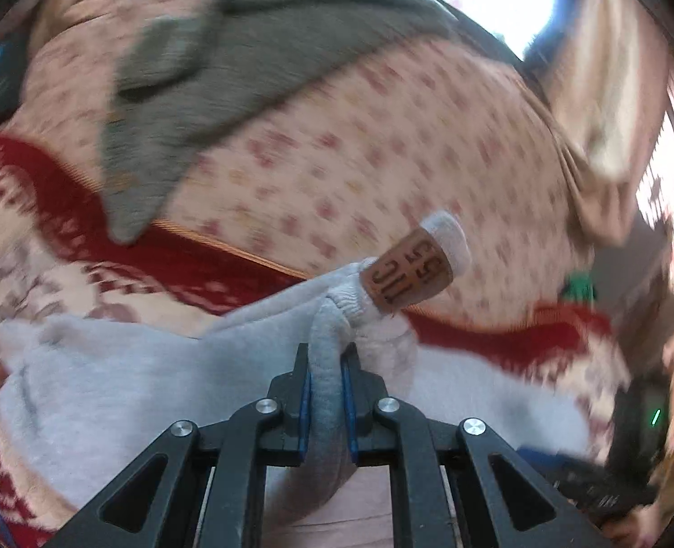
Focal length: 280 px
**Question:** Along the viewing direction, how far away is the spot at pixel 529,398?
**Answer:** 34.6 cm.

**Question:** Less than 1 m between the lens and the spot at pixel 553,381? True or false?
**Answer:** True.

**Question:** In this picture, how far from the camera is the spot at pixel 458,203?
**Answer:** 48.7 cm.

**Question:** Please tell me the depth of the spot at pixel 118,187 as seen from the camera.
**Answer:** 30.3 cm.

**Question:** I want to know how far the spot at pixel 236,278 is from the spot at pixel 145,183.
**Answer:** 19.9 cm.

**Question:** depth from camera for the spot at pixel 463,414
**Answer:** 28.5 cm.

